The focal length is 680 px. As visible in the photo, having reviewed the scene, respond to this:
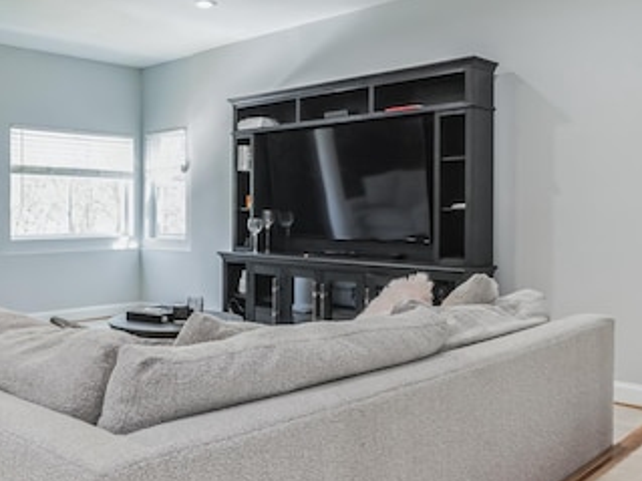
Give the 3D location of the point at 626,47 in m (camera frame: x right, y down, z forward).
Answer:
(1.69, -1.09, 3.98)

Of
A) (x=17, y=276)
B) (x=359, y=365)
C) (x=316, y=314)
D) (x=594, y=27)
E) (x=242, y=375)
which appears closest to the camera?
(x=242, y=375)

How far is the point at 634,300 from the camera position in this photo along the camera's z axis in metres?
4.03

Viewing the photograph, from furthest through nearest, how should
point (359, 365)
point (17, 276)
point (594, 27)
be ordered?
point (17, 276), point (594, 27), point (359, 365)

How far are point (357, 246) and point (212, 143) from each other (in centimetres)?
198

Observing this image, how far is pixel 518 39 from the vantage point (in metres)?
4.37

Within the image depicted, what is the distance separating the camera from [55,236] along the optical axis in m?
6.23

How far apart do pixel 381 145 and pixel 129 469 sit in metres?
3.92

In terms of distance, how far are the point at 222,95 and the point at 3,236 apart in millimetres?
2350

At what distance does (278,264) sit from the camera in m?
5.17

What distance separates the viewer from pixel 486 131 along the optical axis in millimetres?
4414

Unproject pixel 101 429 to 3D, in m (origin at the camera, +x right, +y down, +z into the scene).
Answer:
(-0.39, 0.33, 1.19)

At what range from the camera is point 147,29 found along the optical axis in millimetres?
5441

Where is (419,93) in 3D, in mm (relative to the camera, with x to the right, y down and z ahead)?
(675, -1035, 4844)

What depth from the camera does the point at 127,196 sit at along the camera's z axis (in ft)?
22.6

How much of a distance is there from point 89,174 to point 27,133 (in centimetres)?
75

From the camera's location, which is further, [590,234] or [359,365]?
[590,234]

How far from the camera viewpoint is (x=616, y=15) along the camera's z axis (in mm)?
4003

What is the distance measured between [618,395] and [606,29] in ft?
6.77

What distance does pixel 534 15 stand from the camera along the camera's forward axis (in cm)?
430

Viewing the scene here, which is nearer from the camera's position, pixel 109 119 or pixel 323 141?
pixel 323 141

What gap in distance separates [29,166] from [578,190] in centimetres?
457

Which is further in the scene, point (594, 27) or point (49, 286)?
point (49, 286)
